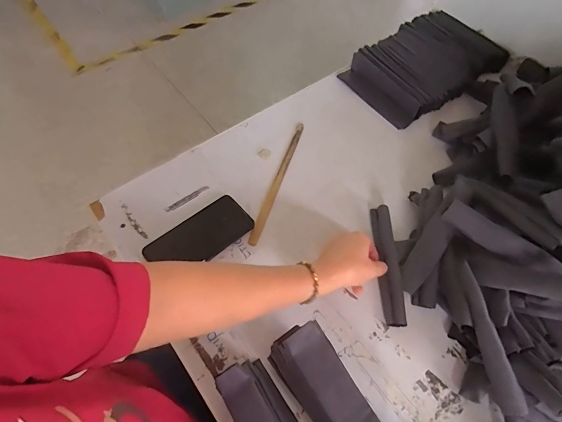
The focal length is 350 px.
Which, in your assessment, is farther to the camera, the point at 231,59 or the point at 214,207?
the point at 231,59

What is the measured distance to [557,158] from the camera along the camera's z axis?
1.551ft

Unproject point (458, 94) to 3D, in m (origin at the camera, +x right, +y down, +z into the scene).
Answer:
(0.375, -0.245, 0.730)

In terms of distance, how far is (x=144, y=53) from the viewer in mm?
1994

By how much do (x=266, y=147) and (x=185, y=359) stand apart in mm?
383

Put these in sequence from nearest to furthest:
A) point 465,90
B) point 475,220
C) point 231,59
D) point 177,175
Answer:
1. point 475,220
2. point 177,175
3. point 465,90
4. point 231,59

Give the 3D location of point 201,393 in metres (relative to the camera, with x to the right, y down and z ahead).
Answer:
(-0.104, 0.239, 0.454)

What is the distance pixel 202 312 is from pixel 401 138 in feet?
1.64

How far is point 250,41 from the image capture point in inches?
80.15

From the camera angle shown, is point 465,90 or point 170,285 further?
point 465,90

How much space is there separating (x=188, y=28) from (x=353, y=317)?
2.07 metres

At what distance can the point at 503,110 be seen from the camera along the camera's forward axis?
56.5 centimetres

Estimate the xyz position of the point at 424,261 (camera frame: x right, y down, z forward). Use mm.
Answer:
(214, 76, 516)

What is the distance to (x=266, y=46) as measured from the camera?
203.6cm

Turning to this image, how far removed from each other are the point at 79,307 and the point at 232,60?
209.6cm

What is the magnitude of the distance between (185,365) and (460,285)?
38.1 centimetres

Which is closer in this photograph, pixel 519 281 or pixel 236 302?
pixel 236 302

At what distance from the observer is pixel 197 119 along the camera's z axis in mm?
2210

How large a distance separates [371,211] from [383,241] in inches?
2.23

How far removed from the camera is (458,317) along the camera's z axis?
1.469 ft

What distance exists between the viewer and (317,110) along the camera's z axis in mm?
689

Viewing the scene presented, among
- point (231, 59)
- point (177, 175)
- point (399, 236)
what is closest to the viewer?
point (399, 236)

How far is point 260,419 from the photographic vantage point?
0.39 metres
